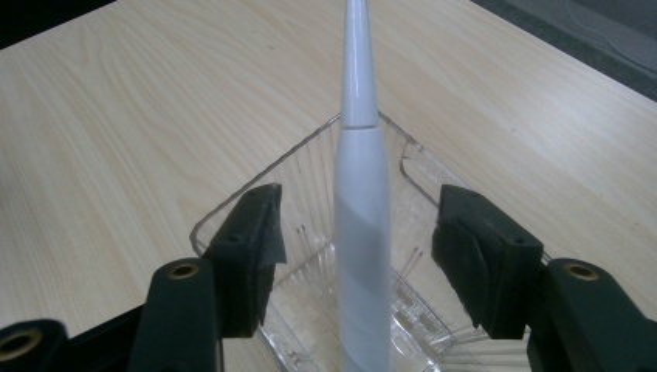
Looking through the camera, the white electric toothbrush at <360, 225> is about 0.133 meters away.
The spot at <293, 285> has a depth from the camera of 0.219 meters.
The spot at <347, 202> and the spot at <172, 253> differ in depth, and the closer of them is the spot at <347, 202>.
Looking through the camera, the spot at <134, 59> is about 0.331 meters away.
The estimated depth of the spot at <519, 104> from the camera is 0.284 meters.
Measured from the camera, the spot at <505, 241> is 0.070 meters away.
